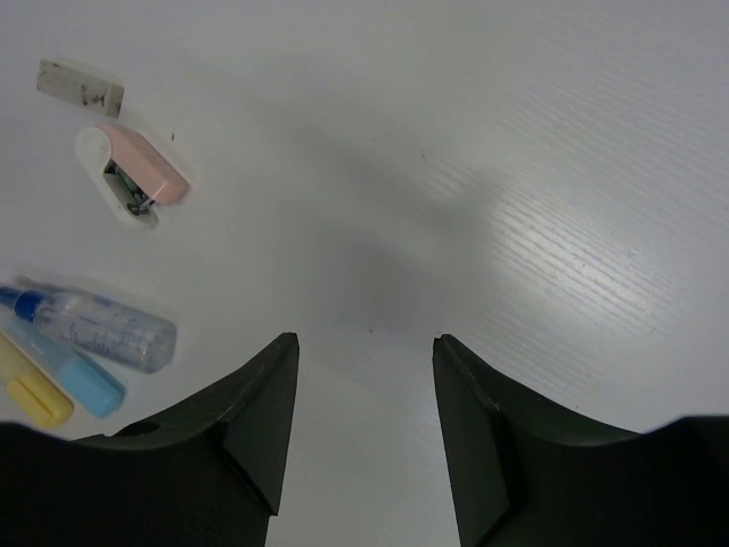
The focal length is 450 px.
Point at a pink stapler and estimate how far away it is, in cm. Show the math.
Position in the image: (134, 179)
Opposite edges: (102, 193), (151, 145)
Size in the image = √((151 − 102)² + (193 − 145)²) = 69 px
Actual size ≈ 4.2 cm
Distance from the camera = focal length × actual size ÷ size in the image = 450 × 4.2 ÷ 69 = 27.4 cm
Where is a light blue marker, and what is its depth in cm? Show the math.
Position in the image: (82, 376)
Opposite edges: (13, 316), (116, 408)
Size in the image = √((116 − 13)² + (408 − 316)²) = 138 px
Actual size ≈ 10.0 cm
Distance from the camera = focal length × actual size ÷ size in the image = 450 × 10.0 ÷ 138 = 32.6 cm
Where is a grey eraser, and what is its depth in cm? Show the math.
Position in the image: (74, 86)
Opposite edges: (74, 104), (85, 72)
Size in the image = √((85 − 74)² + (104 − 72)²) = 34 px
Actual size ≈ 2.2 cm
Distance from the camera = focal length × actual size ÷ size in the image = 450 × 2.2 ÷ 34 = 29.1 cm
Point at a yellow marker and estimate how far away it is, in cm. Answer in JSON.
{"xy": [31, 390], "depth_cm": 32.4}
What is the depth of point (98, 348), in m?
0.290
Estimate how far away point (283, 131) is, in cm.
26.9
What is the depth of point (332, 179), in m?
0.267
